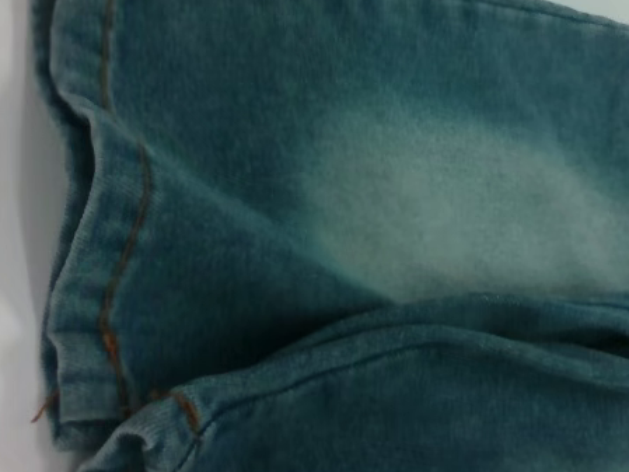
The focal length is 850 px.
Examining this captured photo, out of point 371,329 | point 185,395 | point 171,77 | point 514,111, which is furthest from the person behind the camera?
point 514,111

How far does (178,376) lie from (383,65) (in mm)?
148

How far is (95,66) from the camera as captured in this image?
247 millimetres

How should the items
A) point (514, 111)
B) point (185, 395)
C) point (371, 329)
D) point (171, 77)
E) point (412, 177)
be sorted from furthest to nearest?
point (514, 111)
point (412, 177)
point (171, 77)
point (371, 329)
point (185, 395)

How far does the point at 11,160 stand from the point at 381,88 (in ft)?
0.45

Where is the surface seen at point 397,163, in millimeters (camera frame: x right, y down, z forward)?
(29, -26, 302)

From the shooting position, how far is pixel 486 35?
350mm

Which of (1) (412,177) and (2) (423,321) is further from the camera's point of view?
(1) (412,177)

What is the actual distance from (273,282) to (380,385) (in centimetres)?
4.2

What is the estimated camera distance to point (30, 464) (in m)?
0.20

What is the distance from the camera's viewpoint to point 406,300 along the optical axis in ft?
0.93

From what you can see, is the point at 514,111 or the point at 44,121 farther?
the point at 514,111

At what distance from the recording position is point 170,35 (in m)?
0.27

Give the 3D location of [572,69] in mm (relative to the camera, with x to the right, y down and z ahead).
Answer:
(112, -73, 372)

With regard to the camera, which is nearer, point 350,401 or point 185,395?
point 185,395

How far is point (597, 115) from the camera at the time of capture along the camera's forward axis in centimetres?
37.0

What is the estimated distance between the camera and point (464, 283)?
0.30 meters

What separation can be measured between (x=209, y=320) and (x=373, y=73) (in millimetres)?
125

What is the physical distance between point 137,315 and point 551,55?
0.752 ft

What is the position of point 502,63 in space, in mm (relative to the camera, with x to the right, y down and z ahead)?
(77, -71, 351)

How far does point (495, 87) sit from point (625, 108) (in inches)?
2.96

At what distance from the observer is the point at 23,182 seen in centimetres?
22.8

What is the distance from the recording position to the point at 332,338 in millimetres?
227
